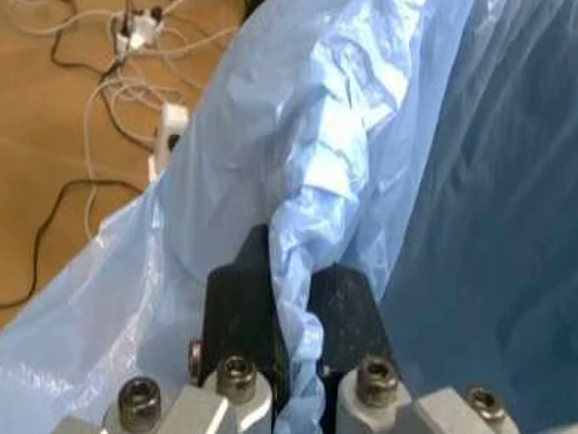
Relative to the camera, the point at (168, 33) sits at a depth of 170cm.
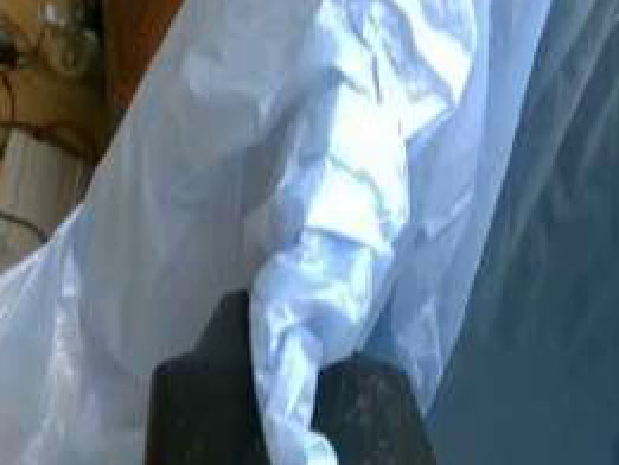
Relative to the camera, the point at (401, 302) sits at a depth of 14cm.
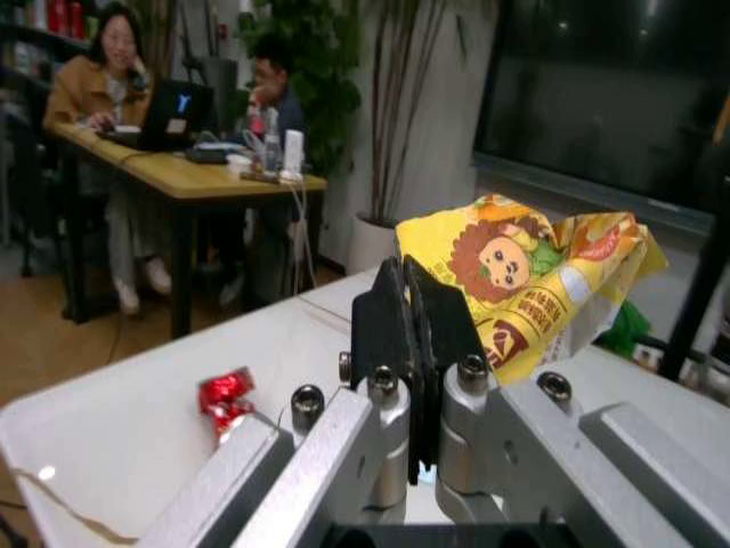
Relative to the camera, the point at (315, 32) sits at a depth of 251cm.
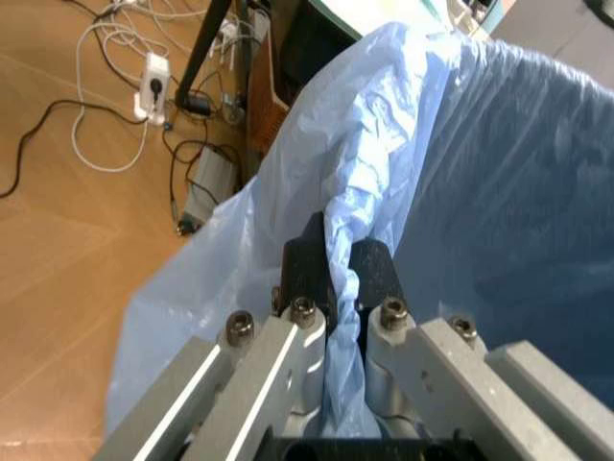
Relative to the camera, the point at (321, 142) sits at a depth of 13cm.
